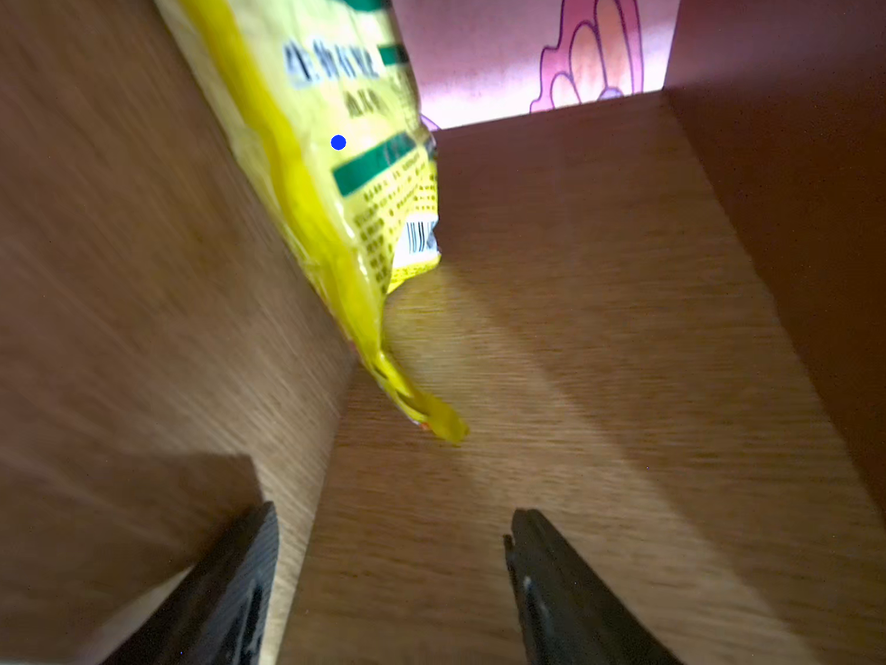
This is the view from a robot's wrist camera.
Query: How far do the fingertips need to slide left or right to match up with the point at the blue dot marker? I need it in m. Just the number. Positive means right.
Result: -0.012
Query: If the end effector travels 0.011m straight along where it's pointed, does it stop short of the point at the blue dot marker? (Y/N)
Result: Y
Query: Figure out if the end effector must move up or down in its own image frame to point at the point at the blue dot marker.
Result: up
